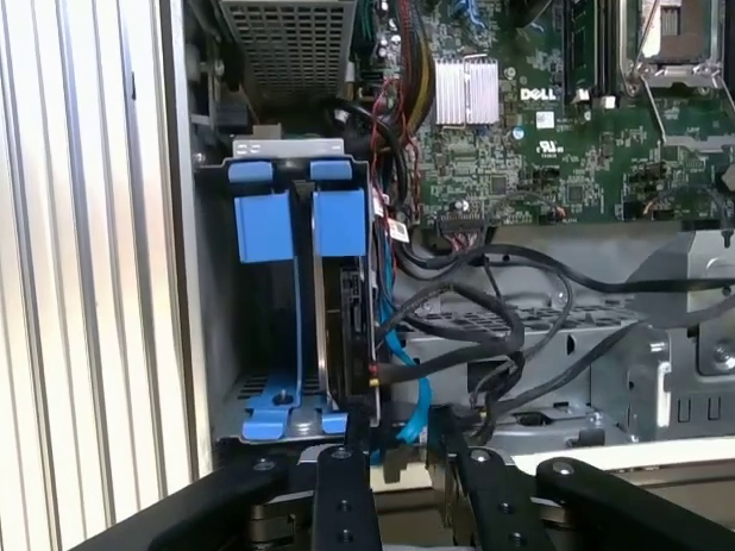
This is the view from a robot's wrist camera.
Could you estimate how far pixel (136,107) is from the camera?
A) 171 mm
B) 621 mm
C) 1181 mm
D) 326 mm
D)
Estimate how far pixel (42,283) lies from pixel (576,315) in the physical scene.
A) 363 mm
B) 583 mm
A)
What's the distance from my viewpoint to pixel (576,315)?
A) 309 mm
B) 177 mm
A)
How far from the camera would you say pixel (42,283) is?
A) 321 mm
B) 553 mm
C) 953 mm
A)
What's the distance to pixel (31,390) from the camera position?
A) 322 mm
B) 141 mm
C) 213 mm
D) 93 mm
A)
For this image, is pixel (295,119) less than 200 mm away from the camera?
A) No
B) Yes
A)
